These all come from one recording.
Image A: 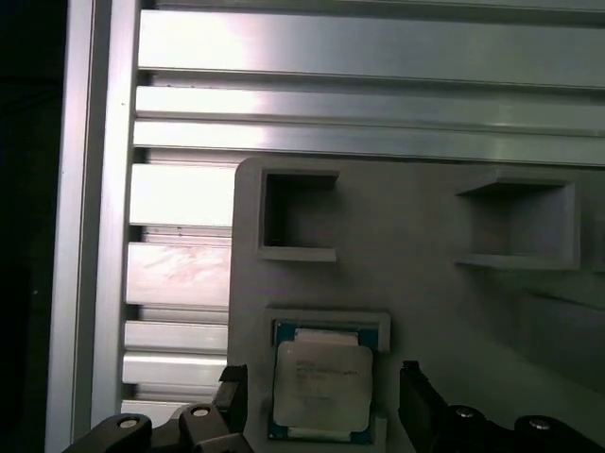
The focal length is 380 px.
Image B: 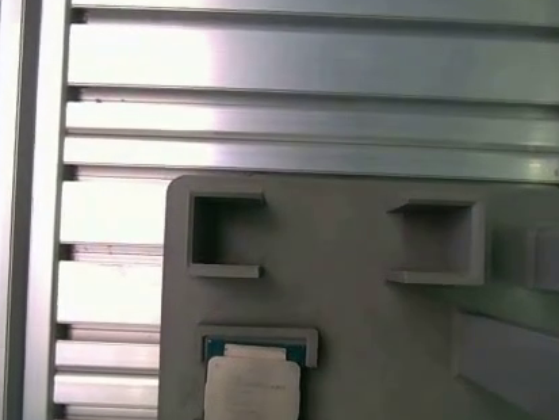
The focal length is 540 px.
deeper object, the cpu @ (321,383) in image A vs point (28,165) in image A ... Point (28,165) in image A.
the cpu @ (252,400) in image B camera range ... 0.240 m.
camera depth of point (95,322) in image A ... 0.188 m.
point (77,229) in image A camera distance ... 0.188 m.
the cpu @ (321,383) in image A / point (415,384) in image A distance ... 0.049 m.
